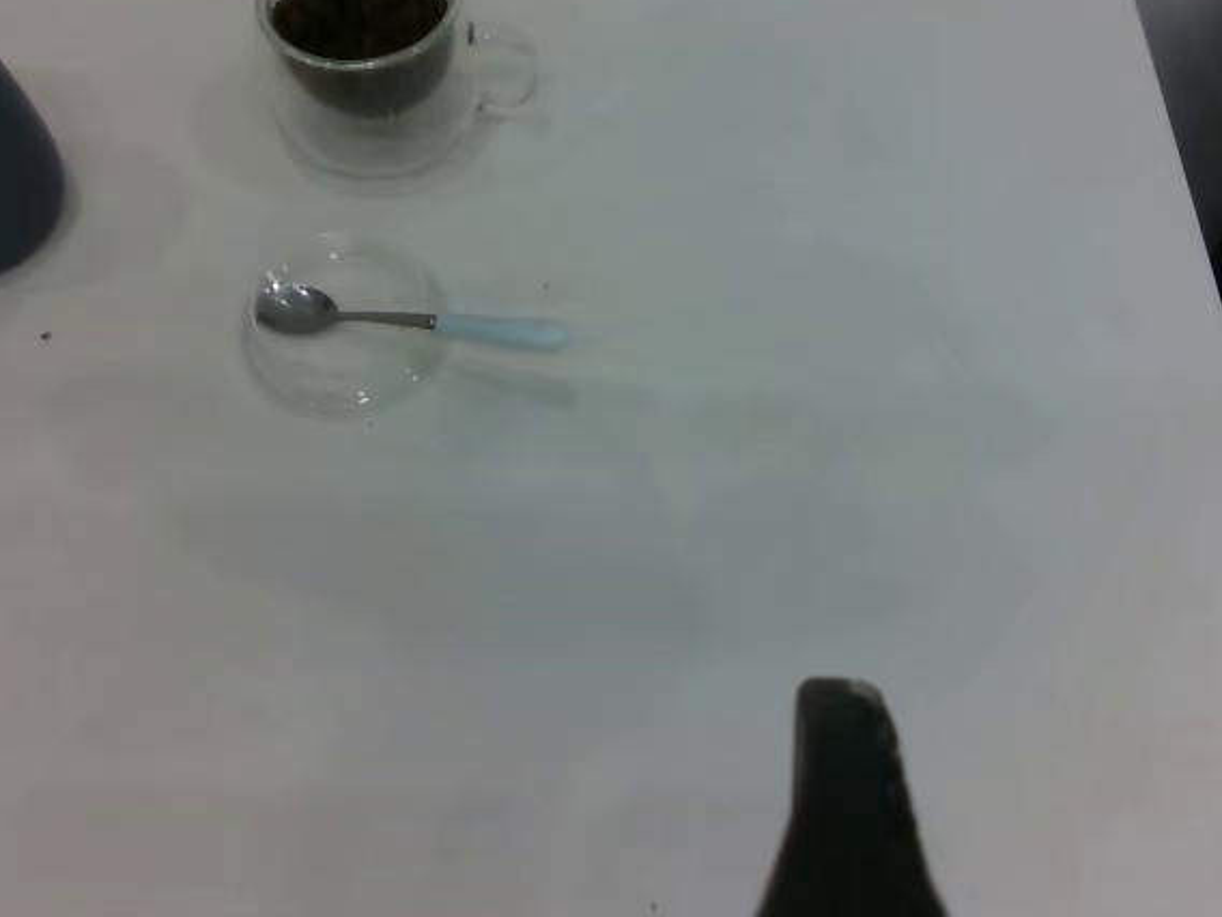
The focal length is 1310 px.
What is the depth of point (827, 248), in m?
0.596
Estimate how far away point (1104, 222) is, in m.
0.607
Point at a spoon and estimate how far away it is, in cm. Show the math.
Position in the image: (295, 308)
Edges: (256, 306), (563, 325)
Span in pixels = √((563 - 256)² + (325 - 306)²) = 308 px
Actual span ≈ 13.1 cm
Distance from the camera = focal length × actual span / span in pixels = 1310 × 13.1 / 308 = 55.7 cm
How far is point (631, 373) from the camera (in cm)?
55.8
